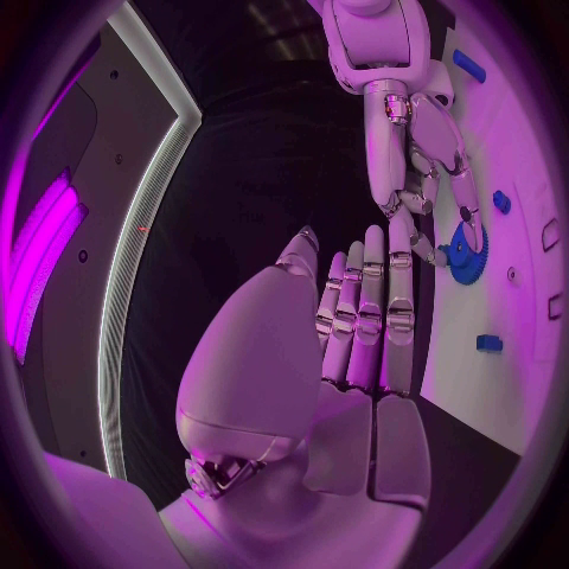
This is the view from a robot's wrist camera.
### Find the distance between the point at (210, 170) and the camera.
about 89.1 cm

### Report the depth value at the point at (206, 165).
about 91.9 cm

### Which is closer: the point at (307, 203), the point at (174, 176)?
the point at (307, 203)

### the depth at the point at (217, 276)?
about 69.9 cm

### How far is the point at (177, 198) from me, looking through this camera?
about 94.1 cm

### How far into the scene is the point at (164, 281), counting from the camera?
about 80.5 cm

